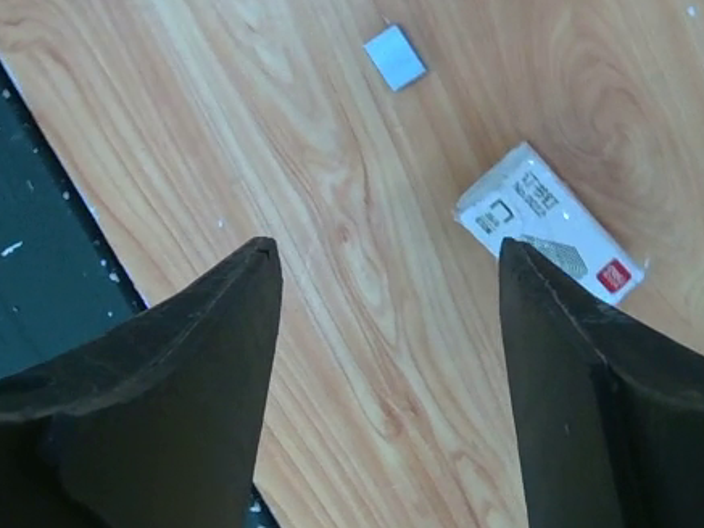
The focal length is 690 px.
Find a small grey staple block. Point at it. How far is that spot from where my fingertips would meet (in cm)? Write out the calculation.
Where the fingertips would meet: pixel (361, 253), depth ≈ 14.9 cm
Small grey staple block: pixel (389, 49), depth ≈ 21.0 cm
Forward = object depth − fingertip depth = 21.0 − 14.9 = 6.1 cm
Right of the fingertips ≈ 0.6 cm
Down from the fingertips ≈ -5.5 cm
Total distance = √(forward² + right² + down²) = √(6.1² + 0.6² + (-5.5)²) = 8.2 cm
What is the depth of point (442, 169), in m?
0.223
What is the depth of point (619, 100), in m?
0.216
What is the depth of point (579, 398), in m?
0.082
